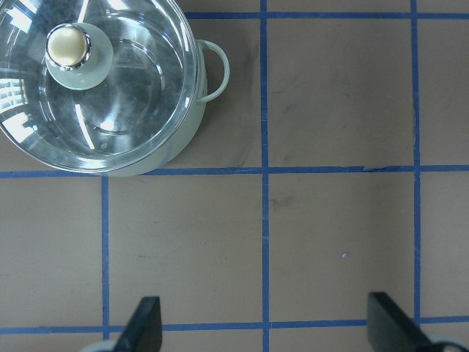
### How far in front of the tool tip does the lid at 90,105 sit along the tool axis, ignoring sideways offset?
approximately 282 mm

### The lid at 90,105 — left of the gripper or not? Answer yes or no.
yes

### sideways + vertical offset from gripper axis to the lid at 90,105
198 mm left; 122 mm up

